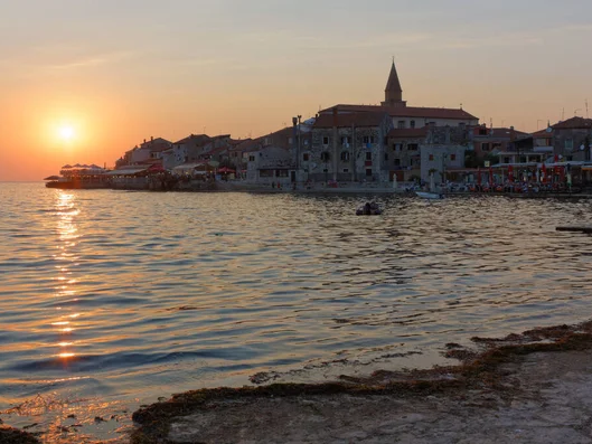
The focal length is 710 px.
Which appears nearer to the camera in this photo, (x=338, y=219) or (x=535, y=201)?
(x=338, y=219)

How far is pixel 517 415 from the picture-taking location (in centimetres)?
700

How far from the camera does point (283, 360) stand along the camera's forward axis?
32.9ft

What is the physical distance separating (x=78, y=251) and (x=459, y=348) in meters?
19.6

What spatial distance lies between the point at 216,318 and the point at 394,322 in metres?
3.31

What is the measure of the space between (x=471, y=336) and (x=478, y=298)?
401 cm

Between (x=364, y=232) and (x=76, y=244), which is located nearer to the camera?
(x=76, y=244)

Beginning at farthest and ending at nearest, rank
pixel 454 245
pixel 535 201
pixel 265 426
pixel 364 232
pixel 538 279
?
1. pixel 535 201
2. pixel 364 232
3. pixel 454 245
4. pixel 538 279
5. pixel 265 426

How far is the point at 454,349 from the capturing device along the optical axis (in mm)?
10329

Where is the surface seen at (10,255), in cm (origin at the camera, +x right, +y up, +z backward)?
(-1015, -119, -2502)

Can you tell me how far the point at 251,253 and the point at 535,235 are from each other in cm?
1412

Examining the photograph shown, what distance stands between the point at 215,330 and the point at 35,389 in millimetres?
3924

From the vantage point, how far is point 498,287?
16.7 m

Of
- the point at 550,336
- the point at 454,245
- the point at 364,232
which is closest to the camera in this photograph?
the point at 550,336

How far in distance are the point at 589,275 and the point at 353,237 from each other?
14.4m

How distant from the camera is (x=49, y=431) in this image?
7.03 m

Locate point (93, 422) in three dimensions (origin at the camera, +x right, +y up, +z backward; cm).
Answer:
(-210, -208, -731)

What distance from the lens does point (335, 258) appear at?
77.2 feet

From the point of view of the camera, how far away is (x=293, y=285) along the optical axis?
1742 centimetres

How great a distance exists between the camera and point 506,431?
652 cm

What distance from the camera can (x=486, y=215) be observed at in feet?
159

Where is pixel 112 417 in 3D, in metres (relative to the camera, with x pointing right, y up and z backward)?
(-1.94, -2.07, -7.45)

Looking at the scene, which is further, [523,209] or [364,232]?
[523,209]
